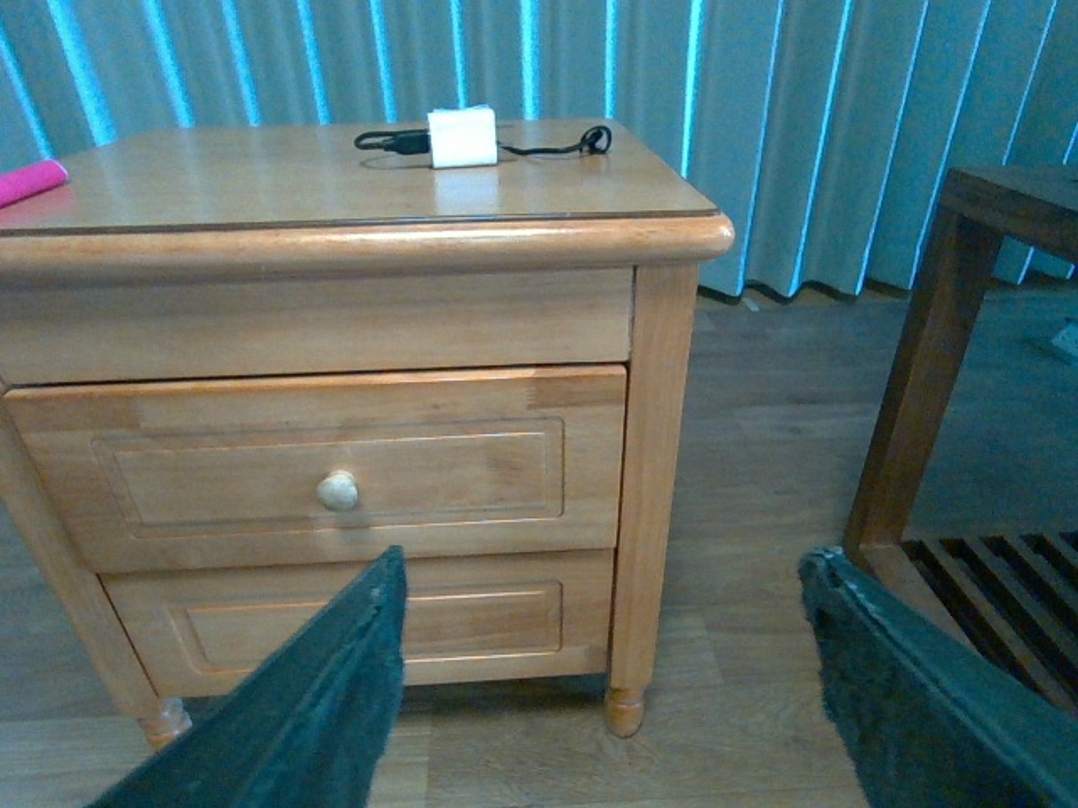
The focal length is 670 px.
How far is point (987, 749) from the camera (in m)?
0.061
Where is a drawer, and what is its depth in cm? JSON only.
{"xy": [181, 475], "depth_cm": 43.1}
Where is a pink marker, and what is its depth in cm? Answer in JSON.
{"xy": [36, 177], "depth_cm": 43.1}
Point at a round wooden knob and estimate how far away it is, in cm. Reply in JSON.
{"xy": [339, 492], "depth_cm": 42.7}
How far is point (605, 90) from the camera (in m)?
1.484
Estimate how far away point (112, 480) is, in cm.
43.0
